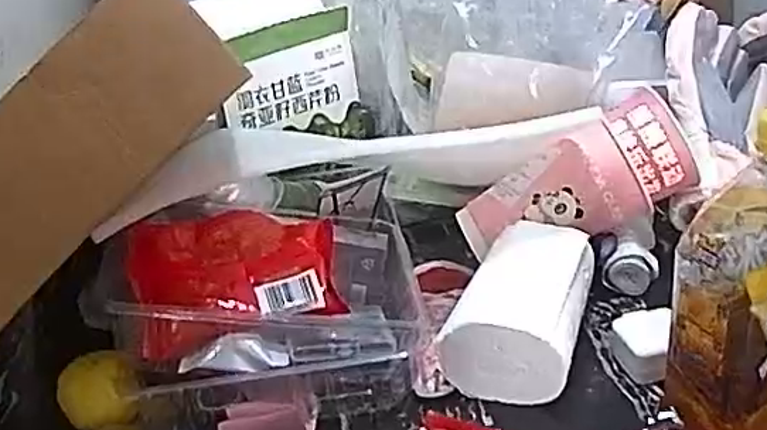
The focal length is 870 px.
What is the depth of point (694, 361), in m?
0.46
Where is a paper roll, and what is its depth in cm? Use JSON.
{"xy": [507, 338], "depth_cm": 51.8}
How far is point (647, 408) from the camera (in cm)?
53.4
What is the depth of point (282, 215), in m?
0.61
